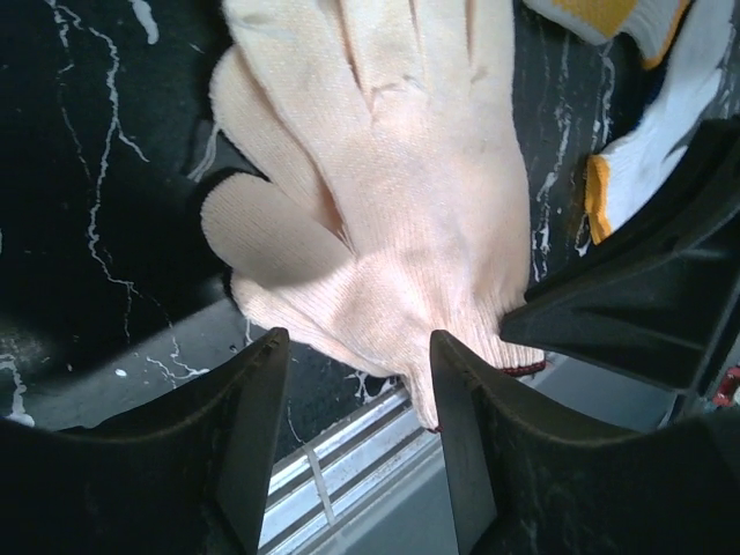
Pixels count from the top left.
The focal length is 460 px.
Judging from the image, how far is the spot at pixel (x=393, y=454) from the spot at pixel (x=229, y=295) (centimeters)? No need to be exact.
Roughly 16 cm in a straight line.
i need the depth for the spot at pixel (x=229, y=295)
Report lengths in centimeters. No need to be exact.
16 cm.
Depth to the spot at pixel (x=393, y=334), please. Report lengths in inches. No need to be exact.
About 7 in from the camera.
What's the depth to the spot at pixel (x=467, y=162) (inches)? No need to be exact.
That's 8 in.
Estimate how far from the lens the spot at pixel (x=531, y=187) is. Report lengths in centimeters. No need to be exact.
27 cm or so.
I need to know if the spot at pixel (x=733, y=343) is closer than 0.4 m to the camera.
Yes.
